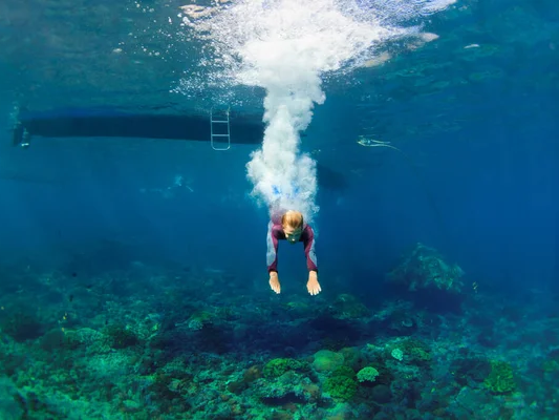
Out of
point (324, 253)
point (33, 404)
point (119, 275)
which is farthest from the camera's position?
point (324, 253)

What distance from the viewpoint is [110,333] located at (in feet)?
37.0

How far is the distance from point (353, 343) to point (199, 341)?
17.2 feet

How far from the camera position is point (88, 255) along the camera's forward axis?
2720 cm

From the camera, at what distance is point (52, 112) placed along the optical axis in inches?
627

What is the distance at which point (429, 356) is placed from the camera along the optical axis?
11.3 m

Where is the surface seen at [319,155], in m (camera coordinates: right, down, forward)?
(4.39, -5.88, 37.19)

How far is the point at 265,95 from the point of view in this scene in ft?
57.0

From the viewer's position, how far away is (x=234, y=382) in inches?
355

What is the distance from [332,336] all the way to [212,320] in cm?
462

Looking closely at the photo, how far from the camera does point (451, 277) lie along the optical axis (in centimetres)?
1860

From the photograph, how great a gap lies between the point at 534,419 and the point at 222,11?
46.4 ft

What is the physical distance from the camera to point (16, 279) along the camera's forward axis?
20.1 metres

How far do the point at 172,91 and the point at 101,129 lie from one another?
13.9 ft

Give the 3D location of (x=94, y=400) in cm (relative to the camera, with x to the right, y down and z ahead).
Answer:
(-449, 465, 851)

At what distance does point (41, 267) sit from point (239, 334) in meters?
18.3

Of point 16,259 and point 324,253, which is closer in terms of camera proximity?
point 16,259

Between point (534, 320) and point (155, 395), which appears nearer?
point (155, 395)

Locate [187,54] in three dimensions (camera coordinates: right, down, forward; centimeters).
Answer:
(-361, -612, 1358)

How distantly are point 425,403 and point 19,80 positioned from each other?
22.4 metres

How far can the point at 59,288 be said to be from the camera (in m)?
18.5

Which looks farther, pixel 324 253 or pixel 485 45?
pixel 324 253

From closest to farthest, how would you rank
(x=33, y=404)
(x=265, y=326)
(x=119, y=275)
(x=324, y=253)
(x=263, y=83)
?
(x=33, y=404)
(x=265, y=326)
(x=263, y=83)
(x=119, y=275)
(x=324, y=253)
